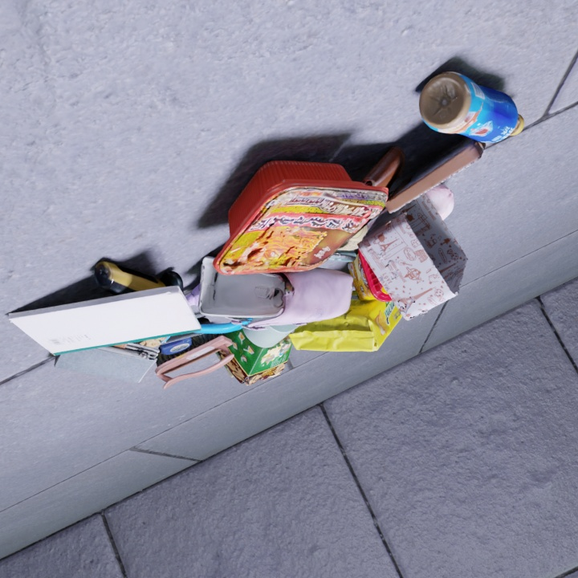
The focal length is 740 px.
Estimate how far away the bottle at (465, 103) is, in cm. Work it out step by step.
Opposite edges: (419, 97), (523, 123)
True size across the view ≈ 12.9 cm
Size in the image = sqrt((523 - 419)^2 + (123 - 97)^2) = 107 px
Depth = focal length * true size / size in the image = 740 * 12.9 / 107 = 89.2 cm
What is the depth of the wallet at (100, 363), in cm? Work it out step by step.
Opposite edges: (56, 356), (147, 372)
True size across the view ≈ 13.4 cm
Size in the image = sqrt((147 - 56)^2 + (372 - 356)^2) = 92 px
Depth = focal length * true size / size in the image = 740 * 13.4 / 92 = 107.8 cm
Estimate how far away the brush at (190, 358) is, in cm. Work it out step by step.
Opposite edges: (157, 377), (232, 341)
True size across the view ≈ 14.8 cm
Size in the image = sqrt((232 - 157)^2 + (377 - 341)^2) = 83 px
Depth = focal length * true size / size in the image = 740 * 14.8 / 83 = 132.0 cm
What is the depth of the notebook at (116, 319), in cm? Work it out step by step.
Opposite edges: (25, 334), (190, 306)
True size across the view ≈ 21.4 cm
Size in the image = sqrt((190 - 25)^2 + (334 - 306)^2) = 167 px
Depth = focal length * true size / size in the image = 740 * 21.4 / 167 = 94.8 cm
